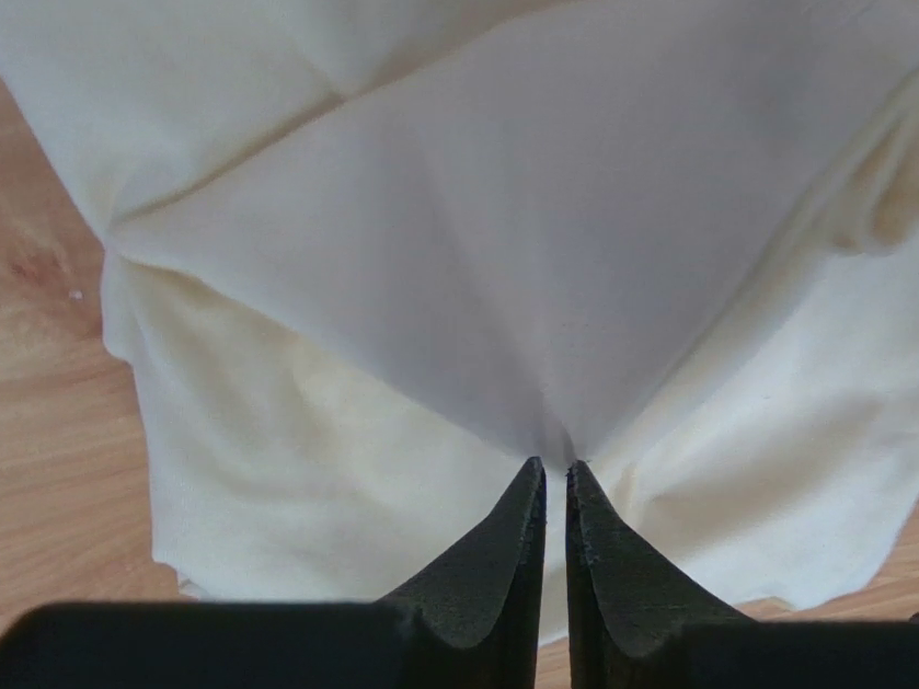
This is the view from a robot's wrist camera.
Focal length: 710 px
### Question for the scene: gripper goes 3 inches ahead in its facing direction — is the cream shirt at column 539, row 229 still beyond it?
nope

